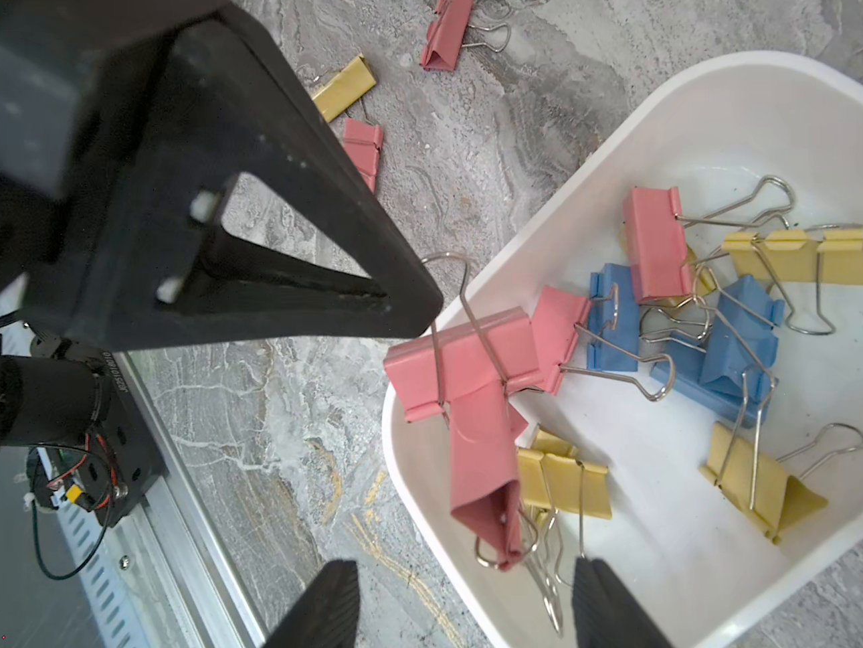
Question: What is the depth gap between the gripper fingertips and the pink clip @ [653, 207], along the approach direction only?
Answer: ~15.8 cm.

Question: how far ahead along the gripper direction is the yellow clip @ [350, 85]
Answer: ~30.2 cm.

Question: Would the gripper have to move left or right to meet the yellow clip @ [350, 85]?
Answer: Left.

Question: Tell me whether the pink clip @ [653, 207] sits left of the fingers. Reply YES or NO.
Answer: NO.

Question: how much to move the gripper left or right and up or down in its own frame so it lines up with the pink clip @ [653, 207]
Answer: Right 8.8 cm; up 3.8 cm.

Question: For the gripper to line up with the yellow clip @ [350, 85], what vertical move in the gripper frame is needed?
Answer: Up 8.8 cm.

